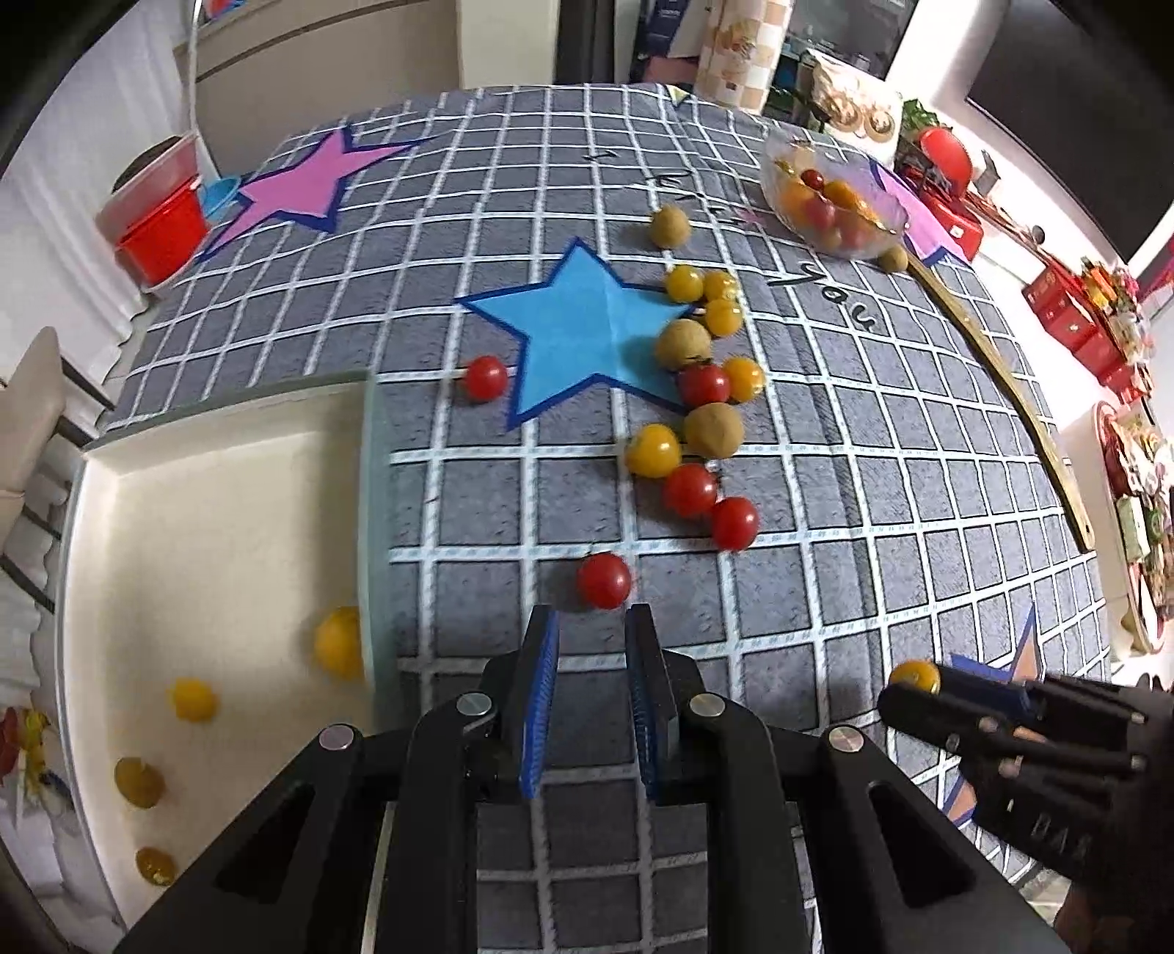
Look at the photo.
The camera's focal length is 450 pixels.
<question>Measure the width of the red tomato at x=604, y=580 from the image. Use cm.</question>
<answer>2.0 centimeters, roughly.</answer>
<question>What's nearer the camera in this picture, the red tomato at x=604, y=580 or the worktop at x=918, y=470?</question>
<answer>Pretty sure it's the red tomato.</answer>
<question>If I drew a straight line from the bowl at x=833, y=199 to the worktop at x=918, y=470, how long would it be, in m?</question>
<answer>They're about 0.213 meters apart.</answer>
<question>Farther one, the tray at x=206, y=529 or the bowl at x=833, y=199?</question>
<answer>Probably the bowl.</answer>
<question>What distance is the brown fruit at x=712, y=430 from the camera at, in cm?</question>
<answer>18.1 centimeters.</answer>
